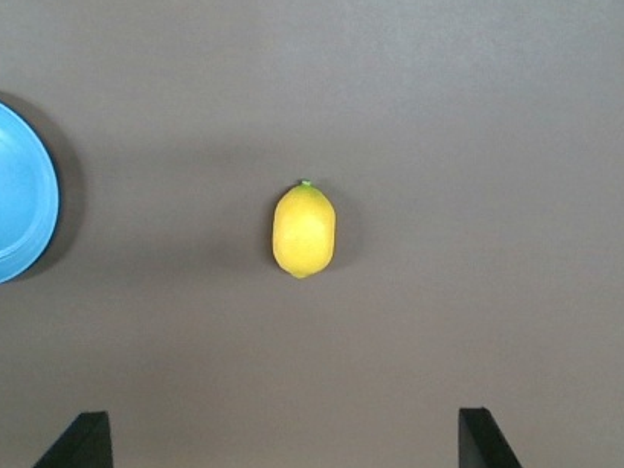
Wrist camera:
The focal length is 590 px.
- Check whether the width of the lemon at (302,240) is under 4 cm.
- no
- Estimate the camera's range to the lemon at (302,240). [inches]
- 21.4 in
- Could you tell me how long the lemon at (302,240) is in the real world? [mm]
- 92 mm
